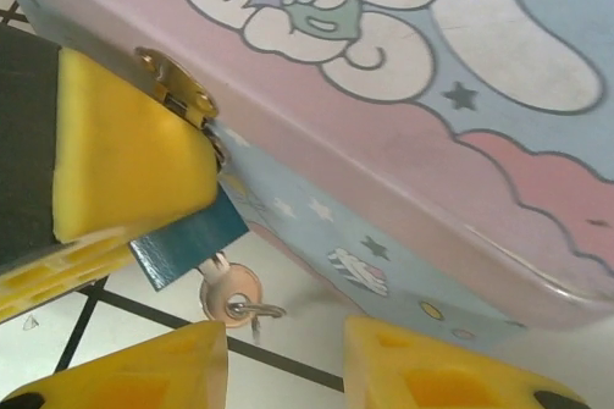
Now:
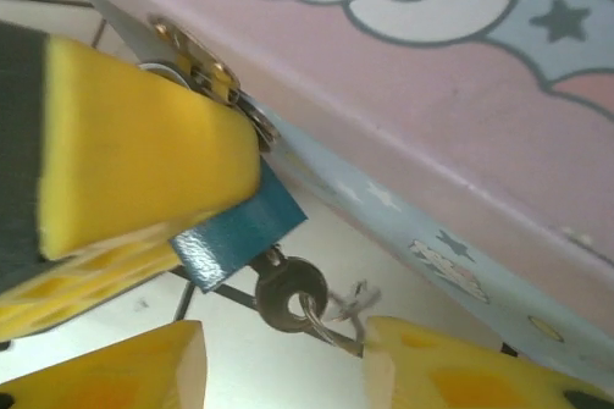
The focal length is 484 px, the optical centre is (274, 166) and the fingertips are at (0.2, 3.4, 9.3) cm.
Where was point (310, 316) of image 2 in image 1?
[247, 314]
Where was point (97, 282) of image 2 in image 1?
[55, 279]
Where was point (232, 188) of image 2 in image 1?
[199, 197]
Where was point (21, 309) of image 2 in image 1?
out of view
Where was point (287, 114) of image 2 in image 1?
[261, 141]
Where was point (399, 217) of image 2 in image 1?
[329, 228]
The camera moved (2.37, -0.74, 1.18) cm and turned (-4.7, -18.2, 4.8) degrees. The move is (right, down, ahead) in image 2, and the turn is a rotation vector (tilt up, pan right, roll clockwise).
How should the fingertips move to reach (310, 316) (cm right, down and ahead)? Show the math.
In image 1: (247, 314)
Lens distortion: small
Corrected for the turn = (247, 314) rotated by (4.7, 18.2, -4.8) degrees = (414, 271)
Disparity in x = 414 − 310 = 104 px
Pixels from centre = 414 − 274 = 140 px
Depth = (focal length × move right − pixels from centre × move ahead) / disparity = (484 × 2.37 − 140 × 1.18) / 104 = (1147.08 − 165.2) / 104 = 981.88 / 104 = 9.4 cm
Right of the camera = (x − centre x) × depth / focal length = (310 − 274) × 9.4 / 484 = 0.7 cm
Down from the camera = (y − centre y) × depth / focal length = (316 − 166) × 9.4 / 484 = 2.9 cm
From the fingertips = (right, down, depth) − fingertips = (0.7, 2.9, 9.4) − (0.2, 3.4, 9.3) = (0.5, -0.5, 0.1) cm
If I closed now, would that point be between the fingertips? yes
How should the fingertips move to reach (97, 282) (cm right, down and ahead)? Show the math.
In image 1: (55, 279)
Lens distortion: small
Corrected for the turn = (55, 279) rotated by (4.7, 18.2, -4.8) degrees = (231, 240)
Disparity in x = 231 − 97 = 134 px
Pixels from centre = 231 − 274 = -43 px
Depth = (focal length × move right − pixels from centre × move ahead) / disparity = (484 × 2.37 − (-43) × 1.18) / 134 = (1147.08 − (-50.74)) / 134 = 1197.82 / 134 = 8.9 cm
Right of the camera = (x − centre x) × depth / focal length = (97 − 274) × 8.9 / 484 = -3.3 cm
Down from the camera = (y − centre y) × depth / focal length = (282 − 166) × 8.9 / 484 = 2.1 cm
From the fingertips = (right, down, depth) − fingertips = (-3.3, 2.1, 8.9) − (0.2, 3.4, 9.3) = (-3.5, -1.3, -0.4) cm
If I closed now, would that point be between the fingertips? maybe
